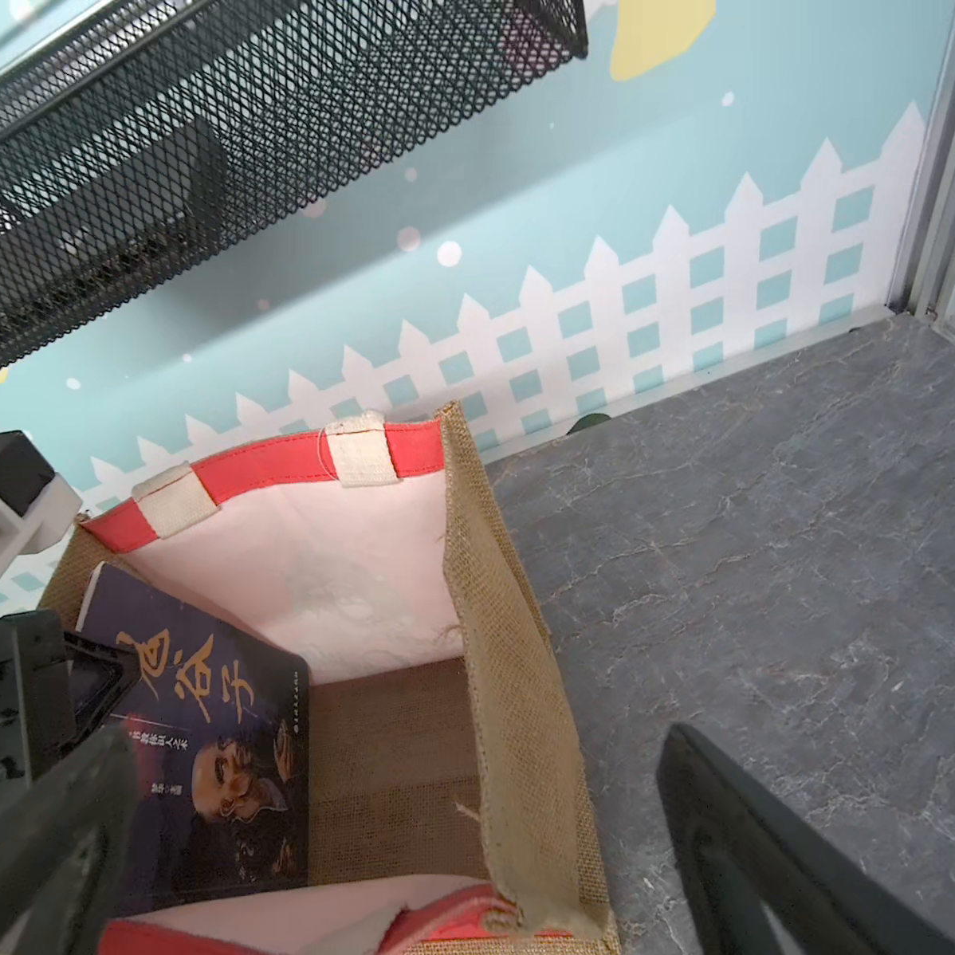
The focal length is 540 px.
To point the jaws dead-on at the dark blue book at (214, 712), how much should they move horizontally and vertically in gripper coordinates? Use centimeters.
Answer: Shift 11.6 cm left and 18.5 cm down.
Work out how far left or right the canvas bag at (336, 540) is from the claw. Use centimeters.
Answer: 4.4 cm left, approximately.
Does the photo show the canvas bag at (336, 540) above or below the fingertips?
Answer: The canvas bag at (336, 540) appears above the fingertips in the photo.
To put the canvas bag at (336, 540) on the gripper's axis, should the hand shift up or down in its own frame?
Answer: Shift down.
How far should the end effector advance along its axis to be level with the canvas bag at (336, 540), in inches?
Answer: The canvas bag at (336, 540) is 8.7 in ahead.
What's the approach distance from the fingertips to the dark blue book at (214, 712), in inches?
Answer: Approximately 6.6 in.
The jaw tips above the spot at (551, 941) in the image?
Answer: Yes.
